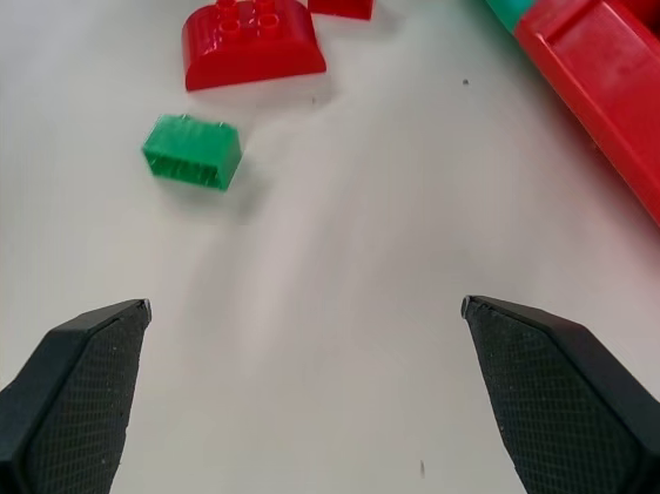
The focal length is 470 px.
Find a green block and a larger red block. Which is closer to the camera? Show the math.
Green block: pixel (188, 149), depth ≈ 16.9 cm
Larger red block: pixel (255, 40), depth ≈ 19.3 cm
Comparison: 16.9 < 19.3
Closer to the camera: green block
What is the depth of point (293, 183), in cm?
18.3
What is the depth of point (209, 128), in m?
0.173
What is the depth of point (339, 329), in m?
0.156
